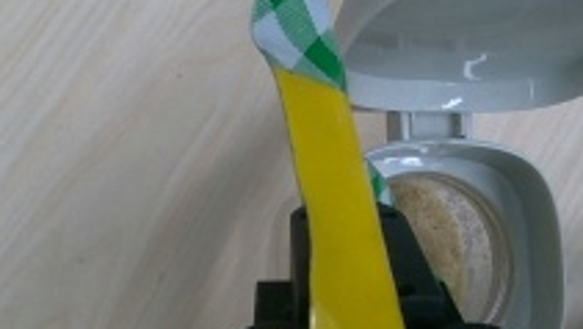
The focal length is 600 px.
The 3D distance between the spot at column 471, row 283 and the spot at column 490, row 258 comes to one centimetre.
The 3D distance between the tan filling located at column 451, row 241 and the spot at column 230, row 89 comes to thirteen centimetres.
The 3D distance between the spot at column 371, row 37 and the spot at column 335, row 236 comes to eight centimetres.
